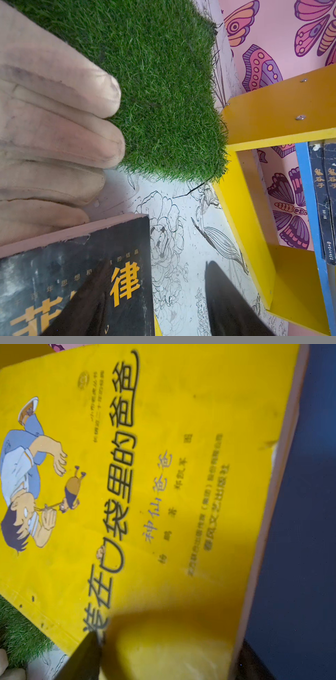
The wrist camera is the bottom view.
1. Work out how the tool tip must move in its own frame to touch the yellow cartoon-boy book at x=123, y=472. No need to be exact. Use a full sentence.
The move that takes the tool tip to the yellow cartoon-boy book at x=123, y=472, in its own frame, is 15 millimetres left, 56 millimetres up and 38 millimetres forward.
